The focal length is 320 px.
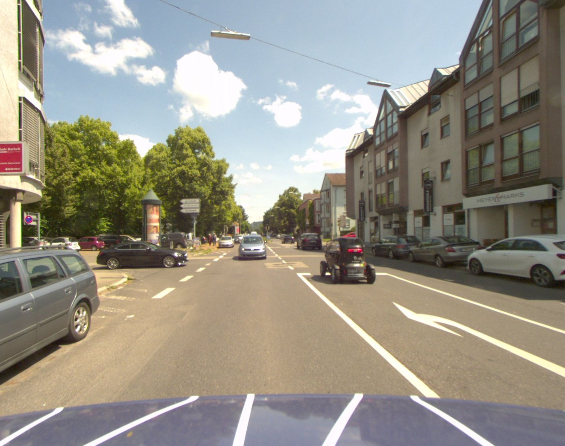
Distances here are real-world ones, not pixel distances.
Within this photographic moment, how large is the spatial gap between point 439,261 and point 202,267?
37.3 feet

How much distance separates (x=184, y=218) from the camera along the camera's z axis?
1446 inches

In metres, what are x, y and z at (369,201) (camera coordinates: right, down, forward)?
(8.65, -2.13, 33.85)

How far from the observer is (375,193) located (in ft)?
107

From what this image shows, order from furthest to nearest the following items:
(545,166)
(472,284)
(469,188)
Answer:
1. (469,188)
2. (545,166)
3. (472,284)

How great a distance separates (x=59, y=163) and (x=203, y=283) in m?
24.1

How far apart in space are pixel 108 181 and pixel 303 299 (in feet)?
116

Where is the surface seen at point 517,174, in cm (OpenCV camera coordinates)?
(1044, -215, 1564)

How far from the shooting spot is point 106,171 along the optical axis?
3617 cm

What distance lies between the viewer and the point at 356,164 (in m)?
37.8

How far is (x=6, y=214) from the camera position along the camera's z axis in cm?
795

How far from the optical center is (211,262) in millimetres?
19050

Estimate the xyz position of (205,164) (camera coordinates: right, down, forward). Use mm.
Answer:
(-8796, -6529, 35097)

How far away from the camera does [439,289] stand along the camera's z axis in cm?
1014

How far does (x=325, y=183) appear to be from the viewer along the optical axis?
6677 cm

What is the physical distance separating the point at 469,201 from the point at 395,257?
4.93m

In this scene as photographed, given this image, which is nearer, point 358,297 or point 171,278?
point 358,297

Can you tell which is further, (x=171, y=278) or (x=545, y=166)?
(x=545, y=166)

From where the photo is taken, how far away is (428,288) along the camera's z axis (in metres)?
10.4

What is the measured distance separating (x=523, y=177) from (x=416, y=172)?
10.0 meters

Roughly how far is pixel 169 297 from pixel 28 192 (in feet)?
17.0

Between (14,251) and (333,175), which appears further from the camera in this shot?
(333,175)

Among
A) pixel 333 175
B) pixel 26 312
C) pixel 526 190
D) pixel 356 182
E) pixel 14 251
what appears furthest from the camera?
pixel 333 175
